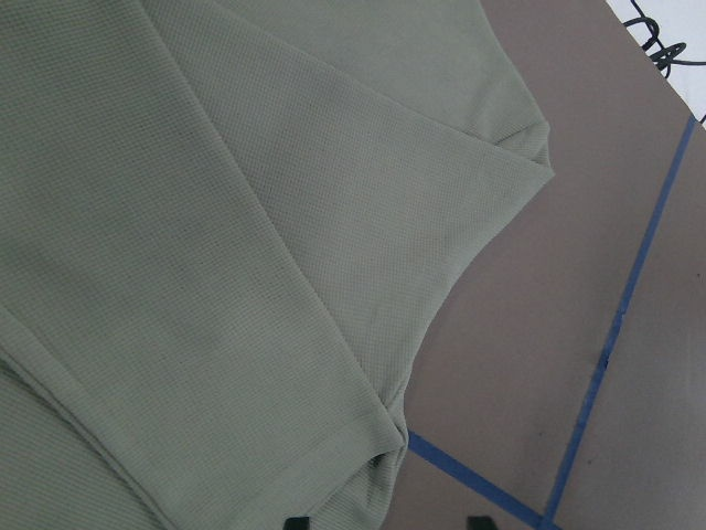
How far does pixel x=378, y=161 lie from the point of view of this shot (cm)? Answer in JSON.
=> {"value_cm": 28.7}
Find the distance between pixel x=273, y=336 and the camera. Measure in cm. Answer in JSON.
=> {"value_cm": 25.0}
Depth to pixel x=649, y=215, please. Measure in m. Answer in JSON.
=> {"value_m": 0.415}
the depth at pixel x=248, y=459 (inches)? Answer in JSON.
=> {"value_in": 9.6}
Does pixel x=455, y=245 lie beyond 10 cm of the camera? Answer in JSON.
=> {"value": true}
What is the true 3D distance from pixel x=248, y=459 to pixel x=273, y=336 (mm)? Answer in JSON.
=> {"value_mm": 59}
